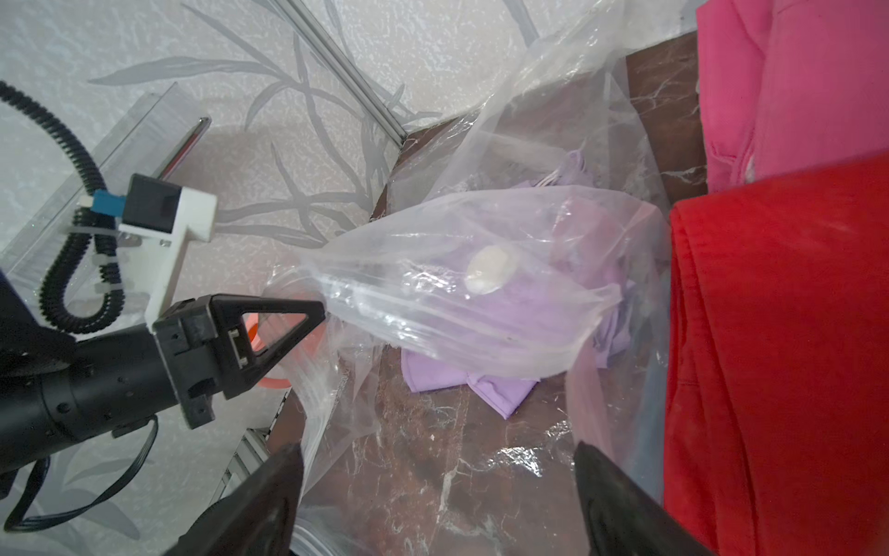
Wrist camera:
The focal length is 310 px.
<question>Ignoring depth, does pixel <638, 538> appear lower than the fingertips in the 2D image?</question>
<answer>Yep.</answer>
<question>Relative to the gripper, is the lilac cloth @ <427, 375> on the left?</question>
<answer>Yep.</answer>
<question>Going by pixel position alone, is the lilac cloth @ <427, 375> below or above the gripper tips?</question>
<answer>Above.</answer>
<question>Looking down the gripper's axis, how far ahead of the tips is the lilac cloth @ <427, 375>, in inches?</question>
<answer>9.4</answer>
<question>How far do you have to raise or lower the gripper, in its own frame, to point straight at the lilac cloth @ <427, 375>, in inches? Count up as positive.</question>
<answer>-7.4</answer>
